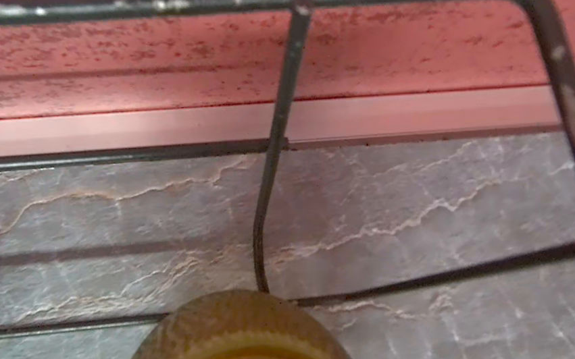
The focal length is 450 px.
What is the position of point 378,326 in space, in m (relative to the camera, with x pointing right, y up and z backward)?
(0.036, -0.055, -0.192)

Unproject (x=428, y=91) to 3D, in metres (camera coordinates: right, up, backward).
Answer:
(0.068, 0.041, -0.227)

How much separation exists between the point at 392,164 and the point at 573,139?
4.88 inches

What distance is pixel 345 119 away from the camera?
0.217 meters

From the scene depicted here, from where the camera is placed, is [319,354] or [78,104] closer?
[319,354]

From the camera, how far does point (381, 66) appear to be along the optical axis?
207mm

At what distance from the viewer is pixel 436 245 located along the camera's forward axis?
0.670 ft

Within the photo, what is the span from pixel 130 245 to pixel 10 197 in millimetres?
54

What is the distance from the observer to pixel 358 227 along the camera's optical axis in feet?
0.661

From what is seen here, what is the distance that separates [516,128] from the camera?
0.743 ft

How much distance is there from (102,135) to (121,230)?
4.5 cm

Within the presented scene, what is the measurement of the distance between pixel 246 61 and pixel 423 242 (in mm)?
105

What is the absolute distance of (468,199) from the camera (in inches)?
8.36

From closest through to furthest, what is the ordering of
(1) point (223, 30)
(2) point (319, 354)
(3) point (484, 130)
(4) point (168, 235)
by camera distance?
(2) point (319, 354), (1) point (223, 30), (4) point (168, 235), (3) point (484, 130)

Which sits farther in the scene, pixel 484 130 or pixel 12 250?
pixel 484 130

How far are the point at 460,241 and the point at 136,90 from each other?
0.154m

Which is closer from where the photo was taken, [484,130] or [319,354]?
[319,354]

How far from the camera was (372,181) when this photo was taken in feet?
0.682

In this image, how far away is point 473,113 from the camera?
0.226 meters

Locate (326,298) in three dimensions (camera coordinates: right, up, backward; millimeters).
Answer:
(15, -45, -191)

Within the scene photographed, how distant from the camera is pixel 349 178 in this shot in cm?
20.7

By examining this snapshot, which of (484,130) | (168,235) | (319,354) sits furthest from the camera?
(484,130)
